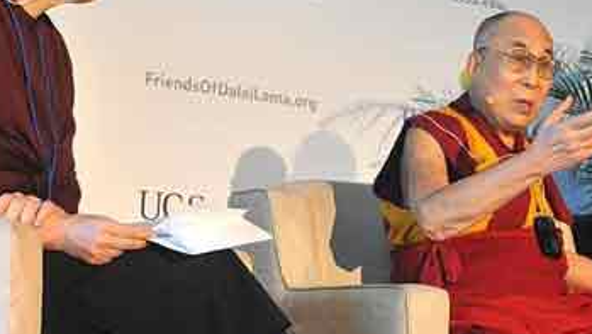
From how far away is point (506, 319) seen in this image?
9.19 ft

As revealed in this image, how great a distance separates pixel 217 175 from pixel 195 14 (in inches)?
19.6

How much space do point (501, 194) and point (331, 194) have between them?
0.61 meters

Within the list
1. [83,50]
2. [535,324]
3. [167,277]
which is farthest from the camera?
[83,50]

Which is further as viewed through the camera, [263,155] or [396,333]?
[263,155]

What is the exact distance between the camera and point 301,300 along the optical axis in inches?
115

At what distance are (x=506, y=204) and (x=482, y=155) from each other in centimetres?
12

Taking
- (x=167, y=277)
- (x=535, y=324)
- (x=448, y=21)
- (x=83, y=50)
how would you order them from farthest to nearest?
(x=448, y=21)
(x=83, y=50)
(x=535, y=324)
(x=167, y=277)

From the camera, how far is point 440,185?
2.87 meters

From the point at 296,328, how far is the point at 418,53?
220 centimetres

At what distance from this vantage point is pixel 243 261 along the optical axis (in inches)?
99.9

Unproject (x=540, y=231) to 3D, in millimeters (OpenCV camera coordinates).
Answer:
(502, 132, 2954)

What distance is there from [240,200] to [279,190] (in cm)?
12

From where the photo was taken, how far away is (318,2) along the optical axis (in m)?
4.73

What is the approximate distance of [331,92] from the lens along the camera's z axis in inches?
186

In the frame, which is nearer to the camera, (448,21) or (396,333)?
(396,333)

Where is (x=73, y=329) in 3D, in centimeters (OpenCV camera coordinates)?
(-35, 25, 227)

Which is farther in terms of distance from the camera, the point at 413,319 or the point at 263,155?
the point at 263,155

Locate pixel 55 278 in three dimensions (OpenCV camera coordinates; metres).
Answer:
(-0.38, 0.18, 2.32)

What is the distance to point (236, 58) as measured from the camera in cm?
454

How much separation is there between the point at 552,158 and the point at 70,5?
6.39 ft

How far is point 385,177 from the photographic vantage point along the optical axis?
9.86ft

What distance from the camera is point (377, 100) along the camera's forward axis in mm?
4837
